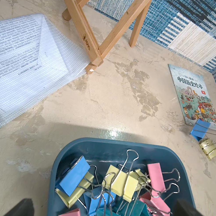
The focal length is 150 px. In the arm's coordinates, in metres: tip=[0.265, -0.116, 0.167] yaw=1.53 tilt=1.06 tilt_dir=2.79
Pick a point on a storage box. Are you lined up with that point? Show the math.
Storage box: at (106, 144)
Spot straight below the gripper: (55, 208)
Gap right in the image ≈ 0.049 m
Gap up in the image ≈ 0.078 m
Image right, in the arm's axes = (cos(yaw), sin(yaw)) = (cos(1.53), sin(1.53)) = (0.041, 0.999)
Image up, in the arm's axes = (-sin(yaw), cos(yaw)) = (-0.999, 0.041)
Move = gap right × image right + gap up × image up = 0.049 × (0.041, 0.999) + 0.078 × (-0.999, 0.041) = (-0.076, 0.052) m
Target = tip + move = (0.265, -0.116) + (-0.076, 0.052) = (0.189, -0.064) m
Distance to move = √((-0.076)² + 0.052²) = 0.092 m
Lined up (within 0.02 m)? 0.092 ≥ 0.02, so no
